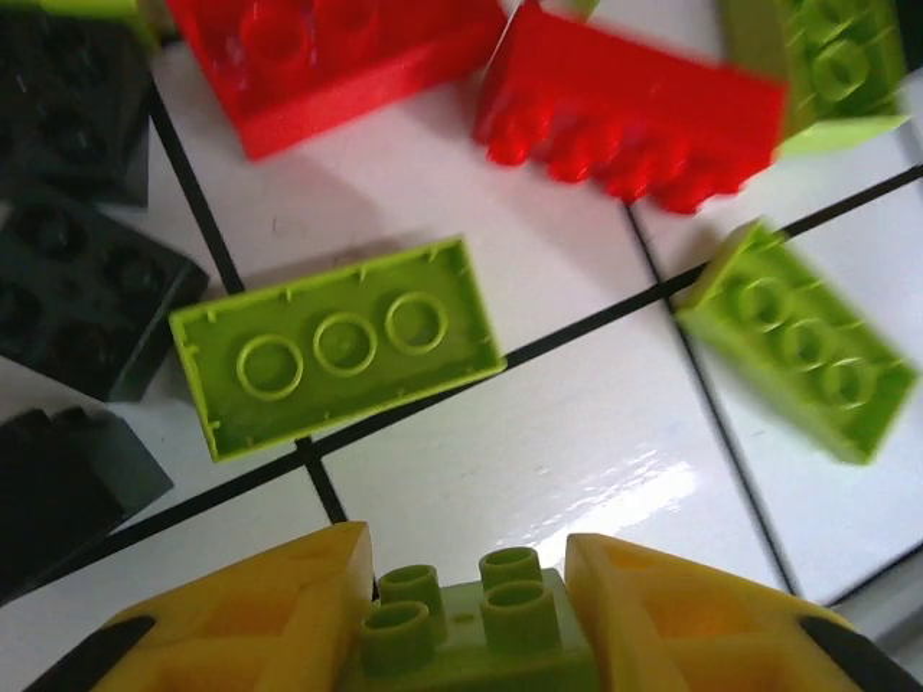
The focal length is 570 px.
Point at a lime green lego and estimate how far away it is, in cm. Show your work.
Pixel: (293, 359)
Opposite edges: (317, 275), (359, 415)
Size in pixels = √((359 - 317)² + (415 - 275)²) = 146 px
Actual size ≈ 3.1 cm
Distance from the camera = focal length × actual size / size in pixels = 570 × 3.1 / 146 = 12.1 cm
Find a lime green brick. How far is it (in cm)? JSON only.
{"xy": [834, 51], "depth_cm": 14.4}
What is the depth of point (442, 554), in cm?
13.4
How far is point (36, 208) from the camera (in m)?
0.103
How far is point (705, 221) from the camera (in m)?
0.156
